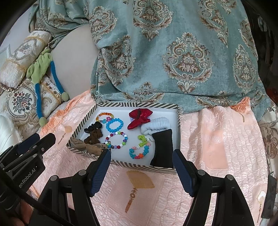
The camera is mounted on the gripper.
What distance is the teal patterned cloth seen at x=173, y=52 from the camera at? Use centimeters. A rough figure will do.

34 centimeters, roughly.

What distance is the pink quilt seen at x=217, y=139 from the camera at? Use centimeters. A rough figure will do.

26 centimeters, roughly.

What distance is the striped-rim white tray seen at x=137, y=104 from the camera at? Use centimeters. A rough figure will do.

39 centimeters, roughly.

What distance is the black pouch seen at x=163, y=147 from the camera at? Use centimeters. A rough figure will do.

24 centimeters, roughly.

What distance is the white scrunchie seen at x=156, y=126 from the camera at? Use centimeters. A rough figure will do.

29 centimeters, roughly.

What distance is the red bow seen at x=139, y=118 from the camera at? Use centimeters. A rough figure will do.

32 centimeters, roughly.

